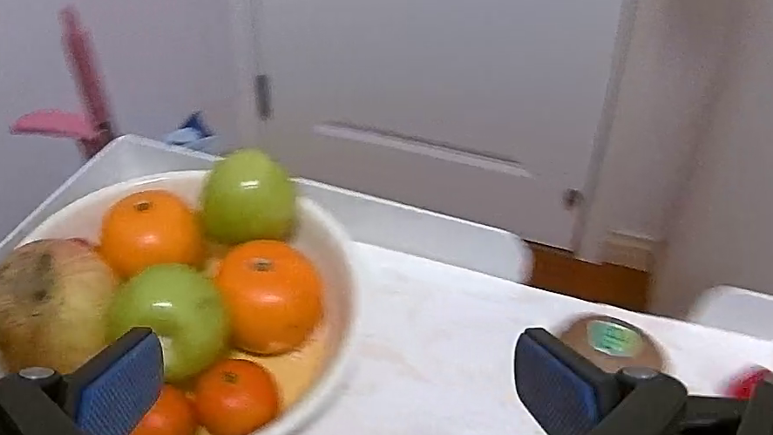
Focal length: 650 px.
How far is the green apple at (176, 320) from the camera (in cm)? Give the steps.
Real span ≈ 5.1 cm
Endpoints: (123, 284), (221, 352)
Span in the image = √((221 - 123)² + (352 - 284)²) = 119 px
Distance from the camera = focal length · real span / span in the image = 650 · 5.1 / 119 = 27.9 cm
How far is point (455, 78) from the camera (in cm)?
124.5
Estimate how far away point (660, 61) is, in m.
1.044
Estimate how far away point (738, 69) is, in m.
0.878
